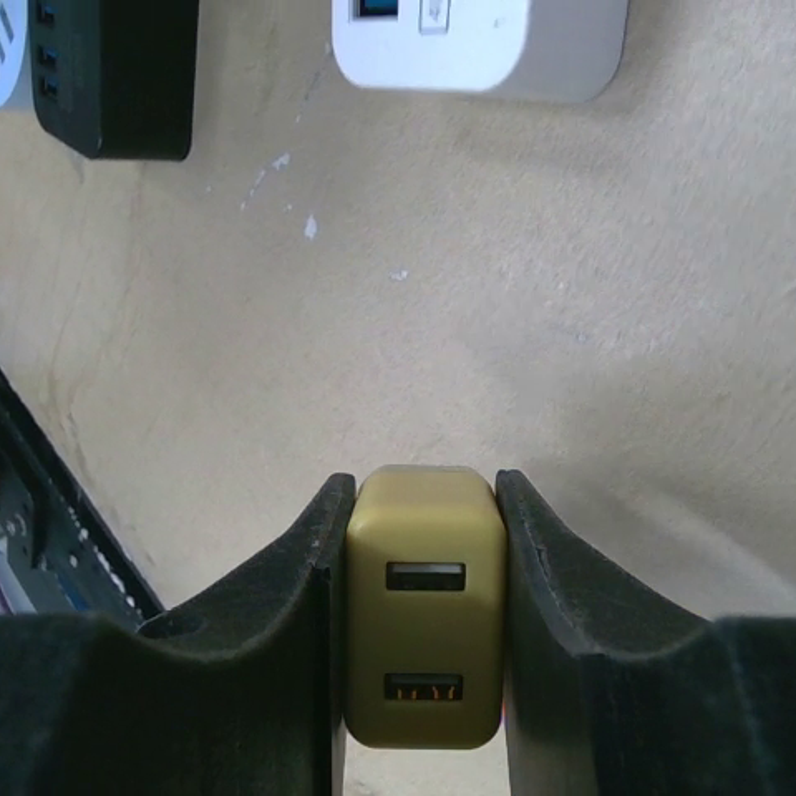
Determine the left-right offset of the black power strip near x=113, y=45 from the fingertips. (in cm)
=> 9.2 cm left.
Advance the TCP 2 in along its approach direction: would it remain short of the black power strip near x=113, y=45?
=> Yes.
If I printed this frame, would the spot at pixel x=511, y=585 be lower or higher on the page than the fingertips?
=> Lower.
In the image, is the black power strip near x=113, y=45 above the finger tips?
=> Yes.
